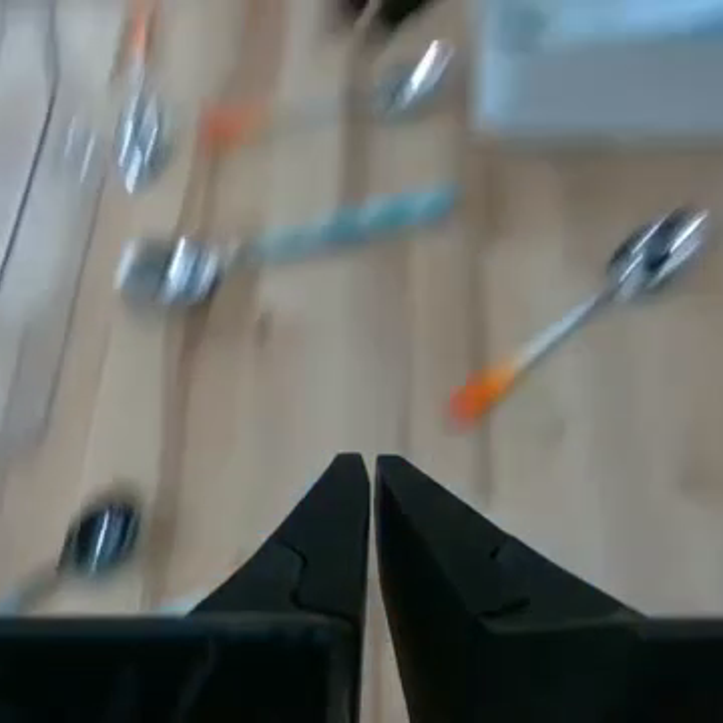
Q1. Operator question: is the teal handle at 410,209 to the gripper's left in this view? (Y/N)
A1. N

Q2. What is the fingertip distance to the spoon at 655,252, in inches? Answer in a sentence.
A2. The distance separating the spoon at 655,252 from the fingertips is 12.2 inches.

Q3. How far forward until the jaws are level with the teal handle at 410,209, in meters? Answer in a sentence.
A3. Measured along the approach axis, the fingertips are short of the teal handle at 410,209 by 0.309 meters.

